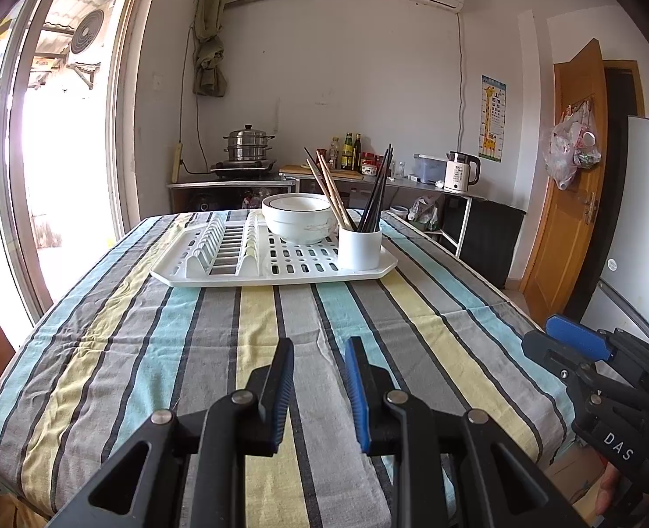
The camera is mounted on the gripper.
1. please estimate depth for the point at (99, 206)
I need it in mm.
It's roughly 1006 millimeters from the lens.
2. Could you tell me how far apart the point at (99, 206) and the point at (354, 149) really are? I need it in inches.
Around 61.3 inches, point to point.
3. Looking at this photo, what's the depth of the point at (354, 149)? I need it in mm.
1652 millimeters from the camera.
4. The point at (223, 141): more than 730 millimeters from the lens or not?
yes
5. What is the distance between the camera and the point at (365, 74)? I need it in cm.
It's 148.5 centimeters away.
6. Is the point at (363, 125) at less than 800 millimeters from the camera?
no
